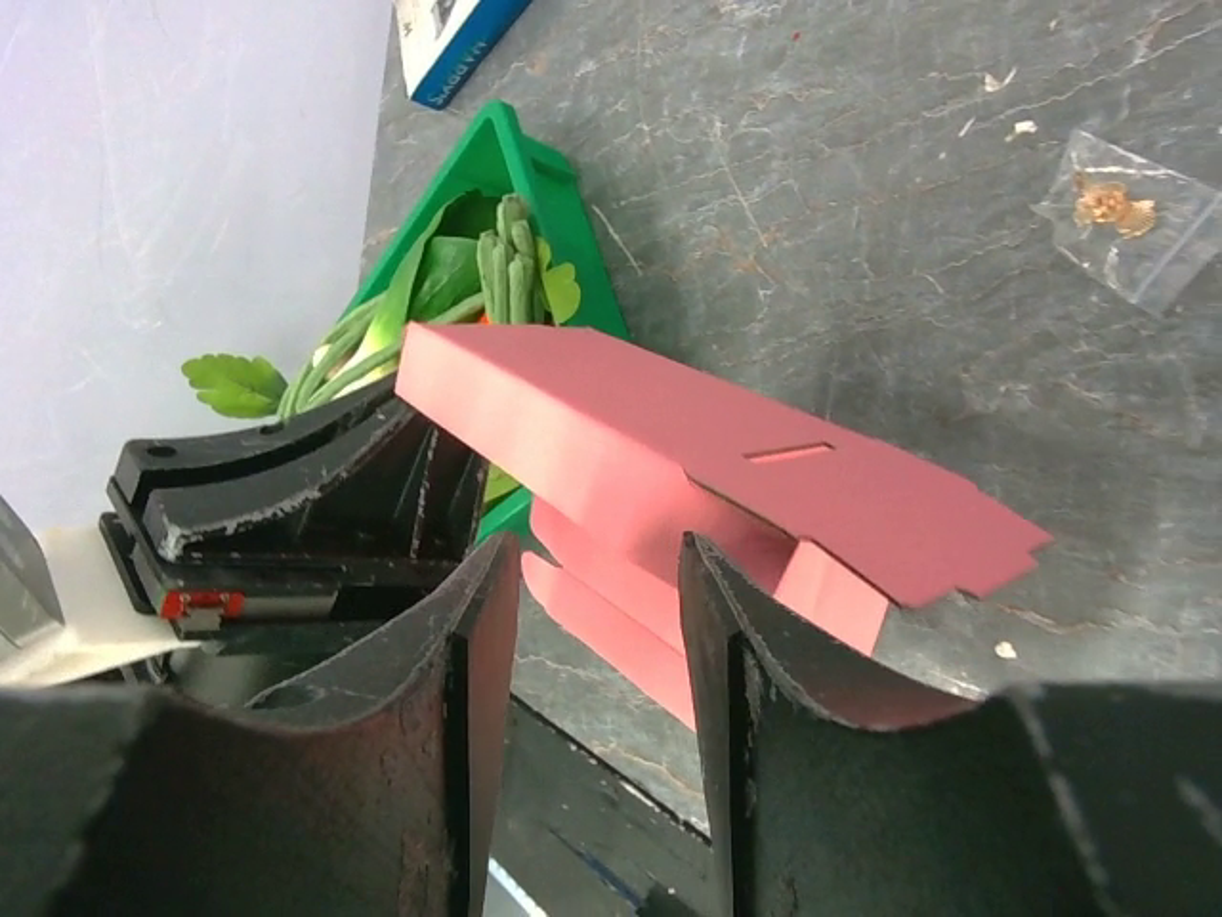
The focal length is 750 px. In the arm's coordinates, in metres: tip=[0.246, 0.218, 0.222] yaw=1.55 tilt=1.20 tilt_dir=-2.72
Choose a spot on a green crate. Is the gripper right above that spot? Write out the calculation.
Green crate: pixel (485, 163)
Spot straight below the gripper: (663, 549)
Error right in the picture ≈ -0.278 m
Error up in the picture ≈ 0.250 m
Picture right, in the arm's axes = (cos(yaw), sin(yaw)) = (cos(1.55), sin(1.55)) = (0.021, 1.000)
Picture up, in the arm's axes = (-sin(yaw), cos(yaw)) = (-1.000, 0.021)
Move = error right × picture right + error up × picture up = -0.278 × (0.021, 1.000) + 0.250 × (-1.000, 0.021) = (-0.256, -0.273) m
Goal = tip + move = (0.246, 0.218) + (-0.256, -0.273) = (-0.010, -0.055) m
Length of the move = √((-0.256)² + (-0.273)²) = 0.374 m
Lined up (within 0.02 m)? 0.374 ≥ 0.02, so no
